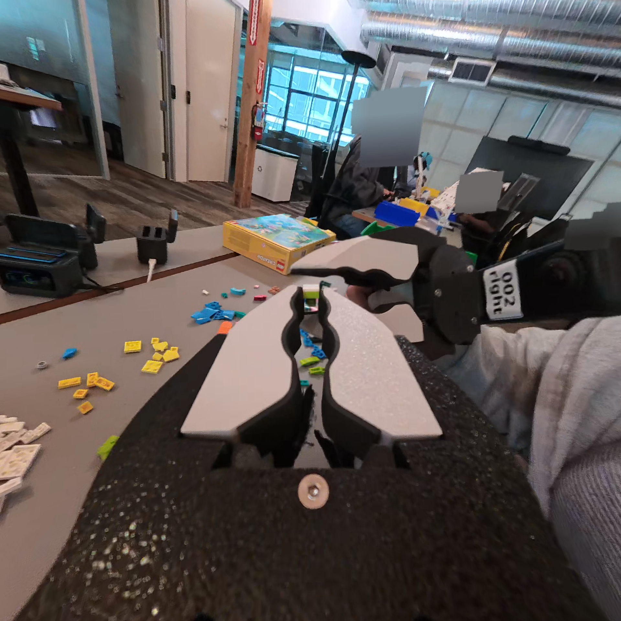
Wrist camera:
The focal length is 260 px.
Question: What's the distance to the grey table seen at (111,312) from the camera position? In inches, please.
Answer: Around 14.1 inches.

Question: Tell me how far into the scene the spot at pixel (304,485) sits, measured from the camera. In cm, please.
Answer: Around 5.1 centimeters.

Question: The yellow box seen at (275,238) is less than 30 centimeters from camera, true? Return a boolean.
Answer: False

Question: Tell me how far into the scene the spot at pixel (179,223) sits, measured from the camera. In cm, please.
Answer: Around 261.6 centimeters.

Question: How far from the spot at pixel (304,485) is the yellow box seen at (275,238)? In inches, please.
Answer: Around 22.9 inches.

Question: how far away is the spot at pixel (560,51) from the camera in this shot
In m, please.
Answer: Around 3.350 meters.

